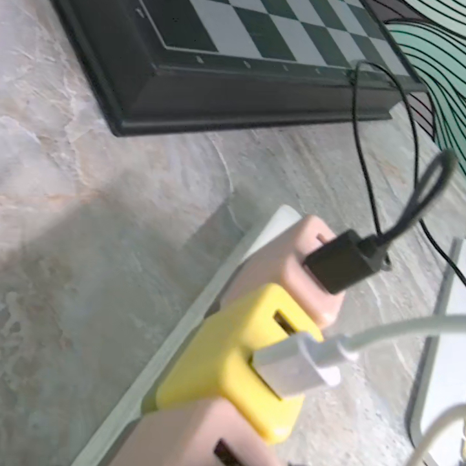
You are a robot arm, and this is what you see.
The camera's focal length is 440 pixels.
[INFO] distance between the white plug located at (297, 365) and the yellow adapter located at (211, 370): 2 centimeters
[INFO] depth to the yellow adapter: 12 centimeters
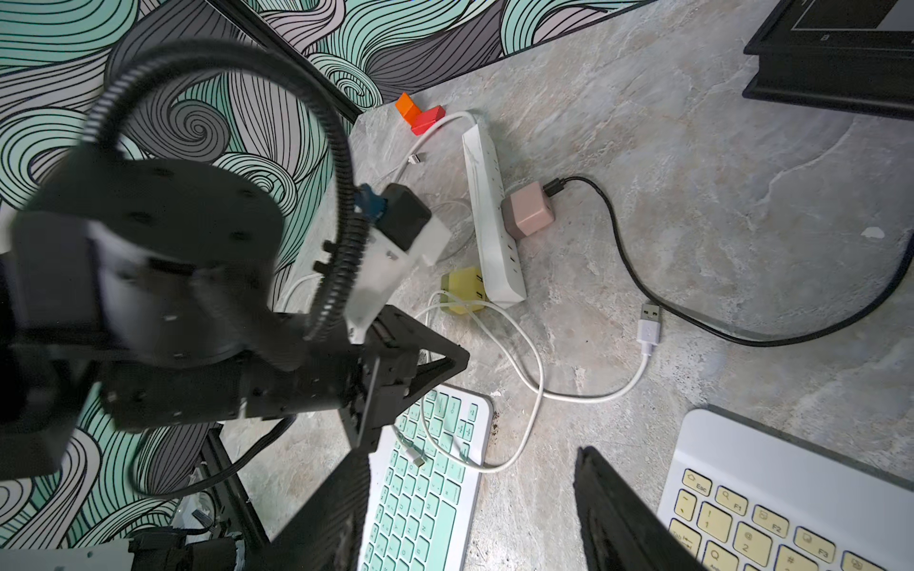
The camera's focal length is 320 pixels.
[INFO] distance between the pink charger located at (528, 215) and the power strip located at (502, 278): 7 centimeters
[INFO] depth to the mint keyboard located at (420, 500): 31 centimeters
